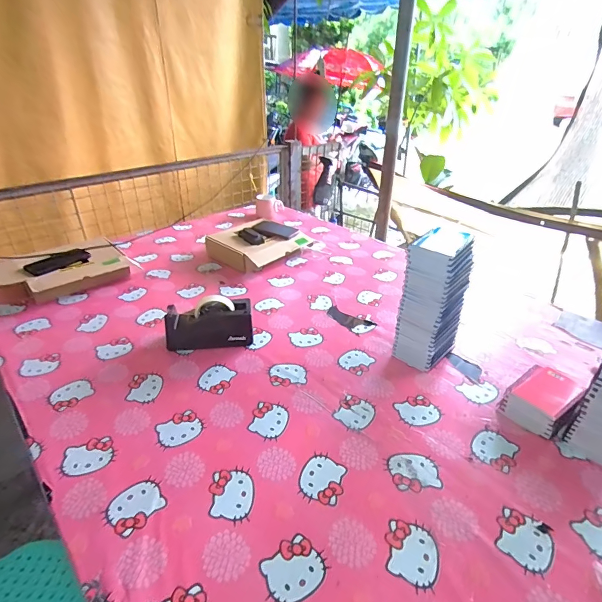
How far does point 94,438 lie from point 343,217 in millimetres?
2017

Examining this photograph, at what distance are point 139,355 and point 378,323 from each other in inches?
23.48

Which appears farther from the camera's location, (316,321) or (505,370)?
(316,321)

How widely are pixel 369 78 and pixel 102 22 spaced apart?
1.46 metres

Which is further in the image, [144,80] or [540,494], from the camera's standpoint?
[144,80]

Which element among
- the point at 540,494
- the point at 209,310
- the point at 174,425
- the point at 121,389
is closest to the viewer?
the point at 540,494

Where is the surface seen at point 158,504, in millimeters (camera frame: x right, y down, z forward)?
(-220, 314, 601)

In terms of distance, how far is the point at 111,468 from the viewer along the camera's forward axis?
0.66 m

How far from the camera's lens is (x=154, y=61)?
1.70 metres

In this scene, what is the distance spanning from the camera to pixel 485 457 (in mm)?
680

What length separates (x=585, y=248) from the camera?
4.966ft

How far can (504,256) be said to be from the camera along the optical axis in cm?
177.2

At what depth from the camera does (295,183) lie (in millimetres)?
2039

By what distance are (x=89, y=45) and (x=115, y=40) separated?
114 mm

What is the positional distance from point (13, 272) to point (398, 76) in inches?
58.50

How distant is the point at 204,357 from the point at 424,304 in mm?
501

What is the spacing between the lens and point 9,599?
0.72 m

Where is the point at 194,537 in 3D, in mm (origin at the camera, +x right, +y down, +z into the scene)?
(-152, 338, 558)

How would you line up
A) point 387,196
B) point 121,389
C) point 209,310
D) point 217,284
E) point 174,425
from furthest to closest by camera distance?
point 387,196 → point 217,284 → point 209,310 → point 121,389 → point 174,425

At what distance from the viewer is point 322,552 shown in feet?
1.78

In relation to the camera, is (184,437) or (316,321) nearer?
(184,437)

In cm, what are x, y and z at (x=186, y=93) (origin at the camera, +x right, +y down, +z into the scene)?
(-55.1, -100.4, 188.4)

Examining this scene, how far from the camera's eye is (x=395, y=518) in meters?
0.59
